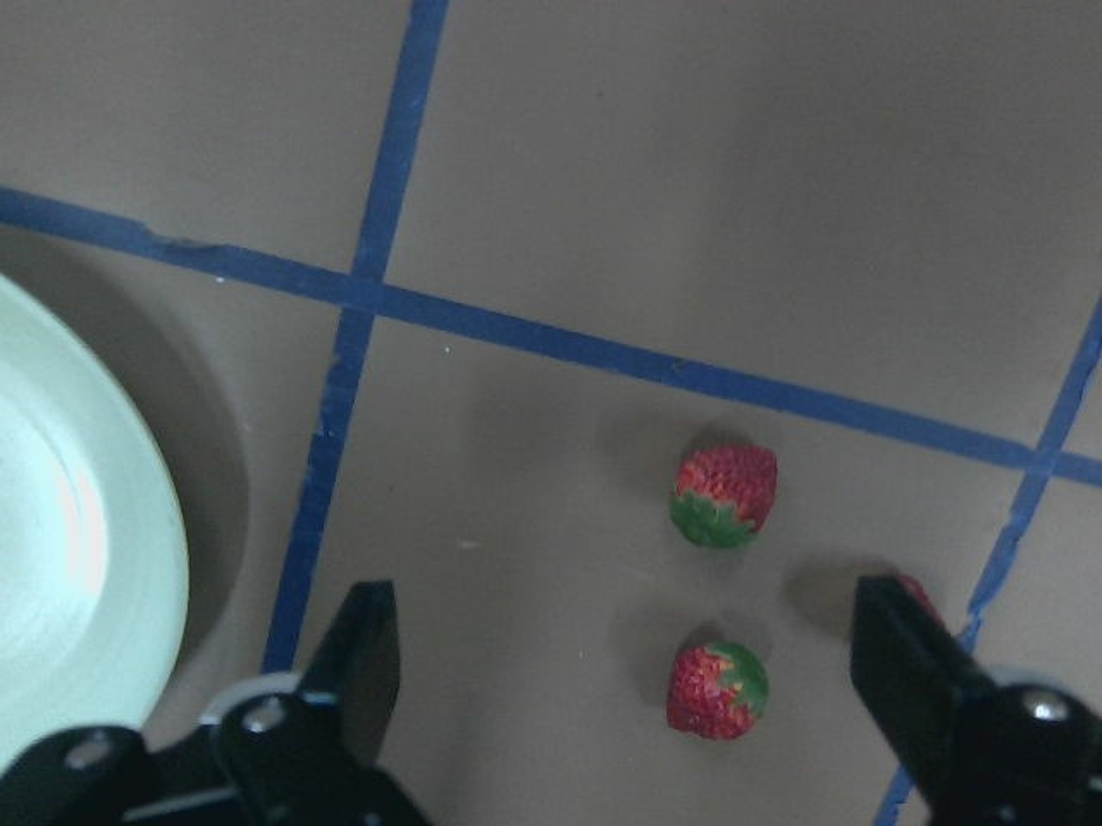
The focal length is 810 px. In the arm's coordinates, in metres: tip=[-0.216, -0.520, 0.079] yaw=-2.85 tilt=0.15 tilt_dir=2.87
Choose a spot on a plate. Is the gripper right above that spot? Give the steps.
Plate: at (93, 551)
Where the gripper would land: (567, 441)
Error right in the picture: about -0.143 m
Error up in the picture: about -0.023 m
Picture right, in the arm's axes = (cos(yaw), sin(yaw)) = (cos(-2.85), sin(-2.85)) = (-0.958, -0.287)
Picture up, in the arm's axes = (-sin(yaw), cos(yaw)) = (0.287, -0.958)
Move = error right * picture right + error up * picture up = -0.143 * (-0.958, -0.287) + (-0.023) * (0.287, -0.958) = (0.130, 0.063) m
Target = tip + move = (-0.216, -0.520) + (0.130, 0.063) = (-0.086, -0.457) m
Length of the move = sqrt(0.130^2 + 0.063^2) = 0.144 m
Lined up (within 0.02 m)? 0.144 >= 0.02, so no
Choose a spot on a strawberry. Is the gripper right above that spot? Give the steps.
Strawberry: at (720, 499)
Where the gripper would land: (567, 441)
Error right in the picture: about 0.043 m
Error up in the picture: about -0.012 m
Picture right, in the arm's axes = (cos(yaw), sin(yaw)) = (cos(-2.85), sin(-2.85)) = (-0.958, -0.287)
Picture up, in the arm's axes = (-sin(yaw), cos(yaw)) = (0.287, -0.958)
Move = error right * picture right + error up * picture up = 0.043 * (-0.958, -0.287) + (-0.012) * (0.287, -0.958) = (-0.045, -0.001) m
Target = tip + move = (-0.216, -0.520) + (-0.045, -0.001) = (-0.261, -0.521) m
Length of the move = sqrt((-0.045)^2 + (-0.001)^2) = 0.045 m
Lined up (within 0.02 m)? 0.045 >= 0.02, so no
